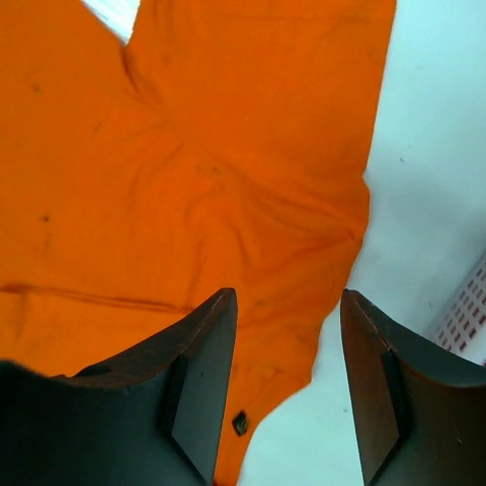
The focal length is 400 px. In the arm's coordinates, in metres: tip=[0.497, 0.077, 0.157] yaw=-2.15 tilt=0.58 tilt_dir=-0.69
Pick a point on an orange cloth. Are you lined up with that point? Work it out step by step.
Orange cloth: pixel (154, 172)
Spot straight below the gripper: (274, 213)
Gap right in the image ≈ -0.085 m
Gap up in the image ≈ 0.032 m
Image right, in the arm's axes = (cos(yaw), sin(yaw)) = (cos(-2.15), sin(-2.15)) = (-0.547, -0.837)
Image up, in the arm's axes = (-sin(yaw), cos(yaw)) = (0.837, -0.547)
Move = gap right × image right + gap up × image up = -0.085 × (-0.547, -0.837) + 0.032 × (0.837, -0.547) = (0.073, 0.054) m
New position = tip + move = (0.497, 0.077) + (0.073, 0.054) = (0.570, 0.131) m
Distance to move = √(0.073² + 0.054²) = 0.091 m
Lined up (within 0.02 m)? 0.091 ≥ 0.02, so no
